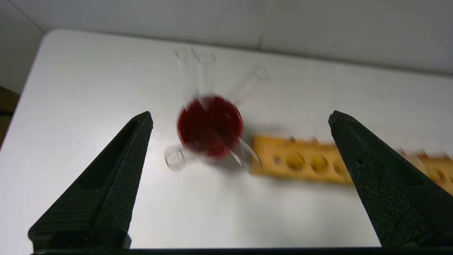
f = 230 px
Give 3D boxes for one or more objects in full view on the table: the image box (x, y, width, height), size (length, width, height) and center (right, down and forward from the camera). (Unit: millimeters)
- red cup: [177, 95, 66, 64], [80, 75, 88], [-22, 7, 331] mm

